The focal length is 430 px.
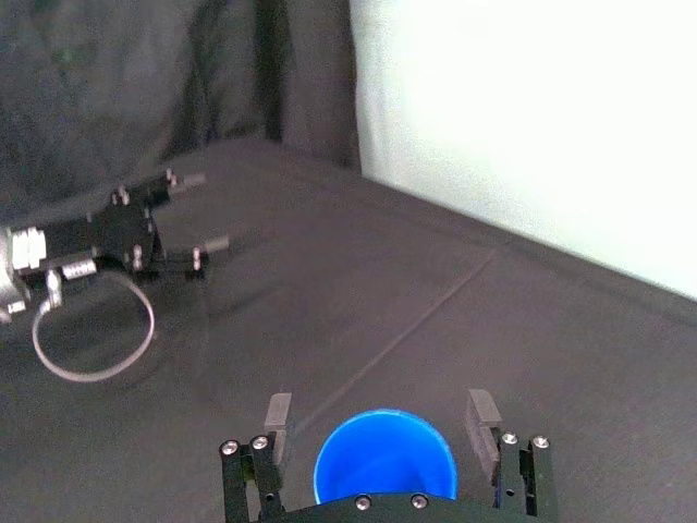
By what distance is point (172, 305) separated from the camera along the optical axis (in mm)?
446

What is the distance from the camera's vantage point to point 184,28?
67.9 centimetres

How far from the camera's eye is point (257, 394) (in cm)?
34.7

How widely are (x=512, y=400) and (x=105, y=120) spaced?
2.354 feet

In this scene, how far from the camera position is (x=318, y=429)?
31.6 cm

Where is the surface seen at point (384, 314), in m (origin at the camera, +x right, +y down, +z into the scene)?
(0.030, 0.043, 0.402)

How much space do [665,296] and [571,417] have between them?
167mm

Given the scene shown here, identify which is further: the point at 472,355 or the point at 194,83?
the point at 194,83

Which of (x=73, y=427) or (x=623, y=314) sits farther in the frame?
(x=623, y=314)

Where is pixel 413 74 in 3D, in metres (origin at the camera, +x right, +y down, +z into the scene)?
(0.114, -0.366, 0.807)

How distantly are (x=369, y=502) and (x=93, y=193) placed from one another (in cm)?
73.2

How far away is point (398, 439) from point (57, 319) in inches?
15.86

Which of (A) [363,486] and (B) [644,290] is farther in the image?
(B) [644,290]

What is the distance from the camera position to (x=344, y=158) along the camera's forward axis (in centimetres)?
84.8

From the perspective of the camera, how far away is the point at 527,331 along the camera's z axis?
36.6cm

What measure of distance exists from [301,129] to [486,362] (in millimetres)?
670

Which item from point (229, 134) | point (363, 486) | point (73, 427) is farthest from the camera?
point (229, 134)

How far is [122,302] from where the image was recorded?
460 mm

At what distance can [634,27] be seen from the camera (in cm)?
52.0

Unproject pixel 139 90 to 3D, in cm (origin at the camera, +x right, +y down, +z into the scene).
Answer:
(-34.5, -28.7, 68.9)

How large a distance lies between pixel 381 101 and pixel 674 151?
1.775 feet

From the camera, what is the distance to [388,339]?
1.241 ft

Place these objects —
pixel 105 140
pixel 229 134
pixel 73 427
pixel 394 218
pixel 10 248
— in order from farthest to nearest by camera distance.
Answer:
pixel 229 134 → pixel 105 140 → pixel 394 218 → pixel 73 427 → pixel 10 248
